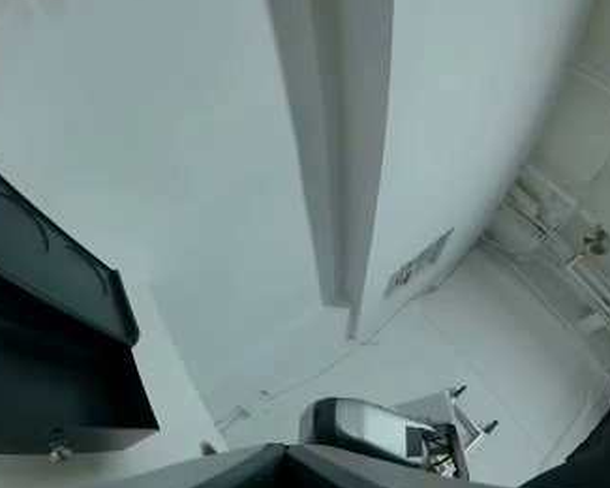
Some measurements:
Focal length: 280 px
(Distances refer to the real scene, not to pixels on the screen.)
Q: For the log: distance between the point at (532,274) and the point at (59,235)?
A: Straight line: 8.6 ft.
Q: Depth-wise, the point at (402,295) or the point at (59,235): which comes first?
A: The point at (59,235).
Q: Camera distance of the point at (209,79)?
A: Its depth is about 1.6 ft.
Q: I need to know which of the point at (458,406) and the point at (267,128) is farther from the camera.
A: The farther one is the point at (458,406).
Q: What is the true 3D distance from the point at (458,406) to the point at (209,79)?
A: Just about 7.2 ft.
